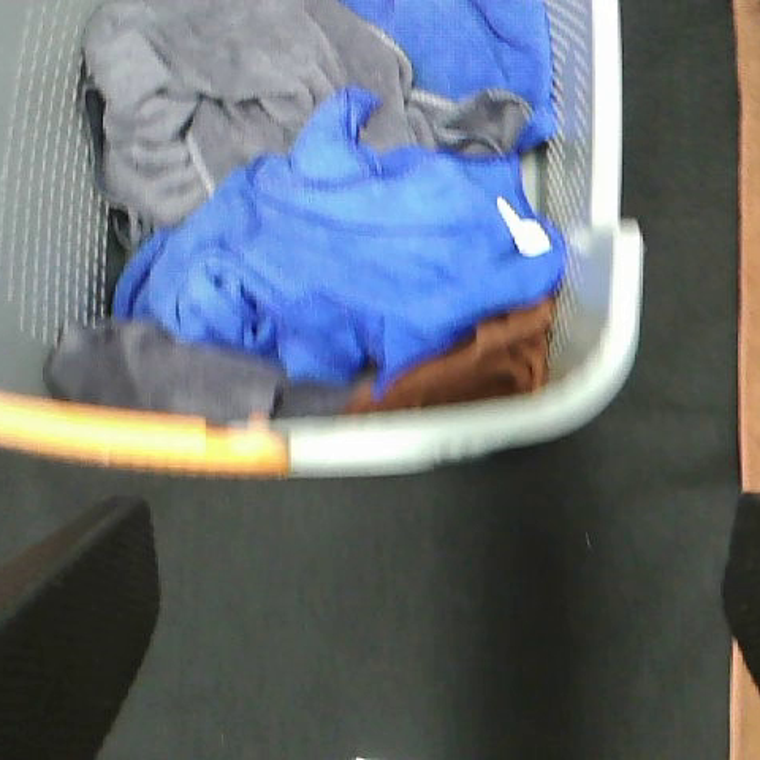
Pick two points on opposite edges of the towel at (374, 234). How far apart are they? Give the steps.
True size ≈ 18.5 cm
Edge pixels: (193, 341), (505, 157)
Size in pixels = √((505 − 193)² + (341 − 157)²) = 362 px
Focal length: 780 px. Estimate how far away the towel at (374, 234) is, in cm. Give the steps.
Distance = focal length × true size / size in pixels = 780 × 18.5 / 362 = 39.9 cm
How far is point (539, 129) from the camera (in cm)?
42.5
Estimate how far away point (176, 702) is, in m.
0.415
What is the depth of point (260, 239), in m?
0.386
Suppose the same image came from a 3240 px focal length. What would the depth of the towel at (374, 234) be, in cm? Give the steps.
Distance = focal length × true size / size in pixels = 3240 × 18.5 / 362 = 165.6 cm
